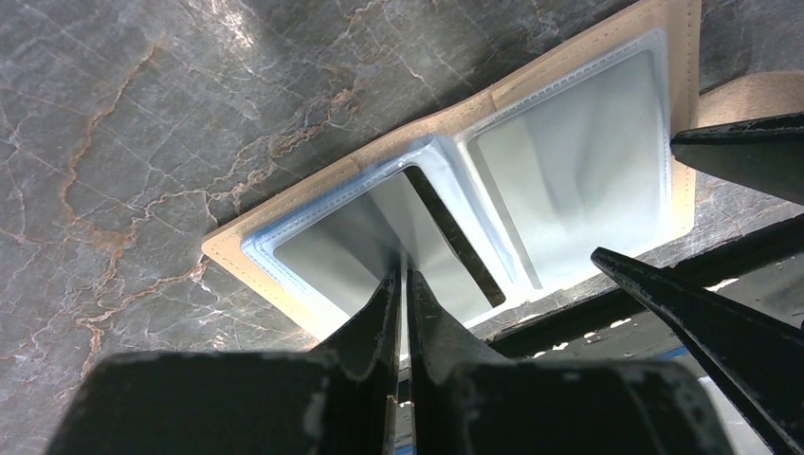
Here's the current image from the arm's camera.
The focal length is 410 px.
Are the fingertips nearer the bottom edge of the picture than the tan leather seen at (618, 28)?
Yes.
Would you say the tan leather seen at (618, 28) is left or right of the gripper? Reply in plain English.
My answer: right.
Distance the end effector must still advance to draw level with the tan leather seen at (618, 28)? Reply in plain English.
29 mm from the fingertips.
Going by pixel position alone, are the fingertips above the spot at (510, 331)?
Yes.
